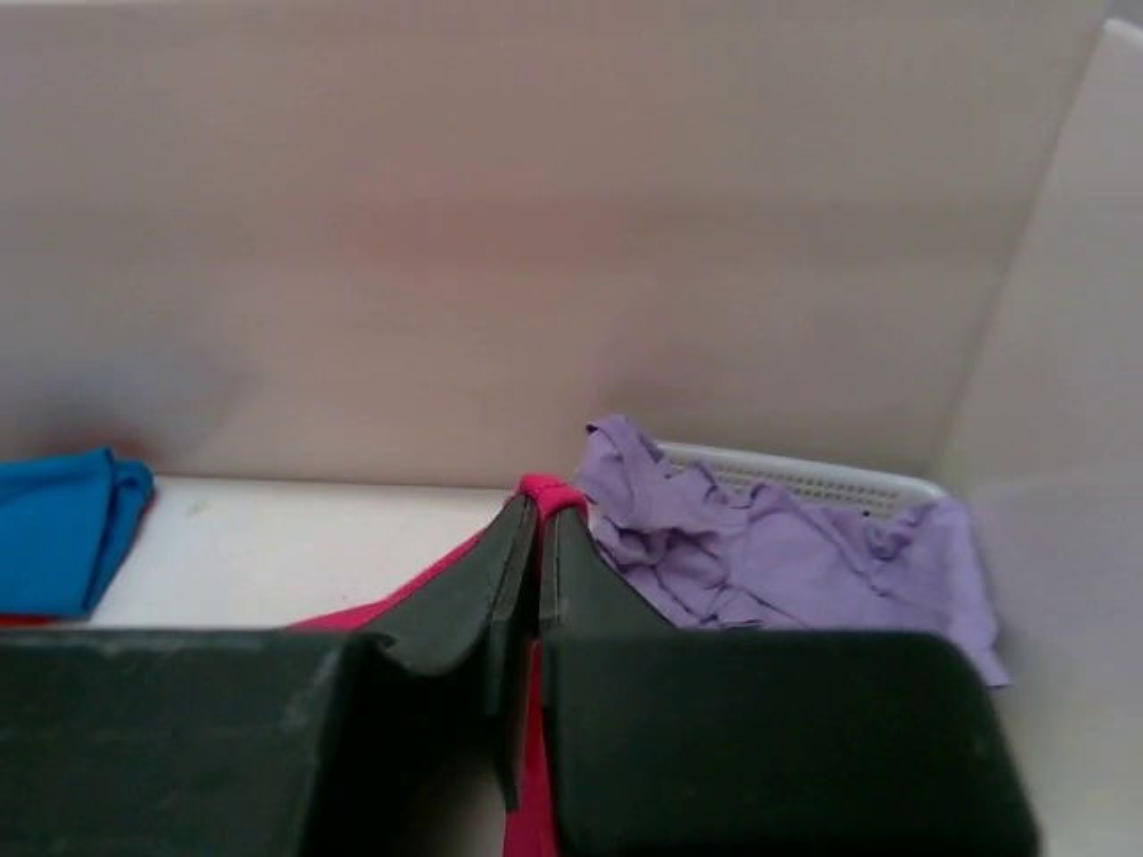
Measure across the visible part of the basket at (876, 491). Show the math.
Actual size ≈ 27.9 cm
Edge pixels: (668, 460), (921, 502)
Apparent size = √((921 - 668)² + (502 - 460)²) = 256 px
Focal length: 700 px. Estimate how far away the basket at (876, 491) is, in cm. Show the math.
Depth = focal length · actual size / apparent size = 700 · 27.9 / 256 = 76.3 cm
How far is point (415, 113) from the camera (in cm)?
57.6
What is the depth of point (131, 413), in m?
0.825
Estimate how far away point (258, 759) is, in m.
0.031
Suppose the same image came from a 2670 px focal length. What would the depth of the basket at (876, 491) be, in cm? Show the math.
Depth = focal length · actual size / apparent size = 2670 · 27.9 / 256 = 291.0 cm
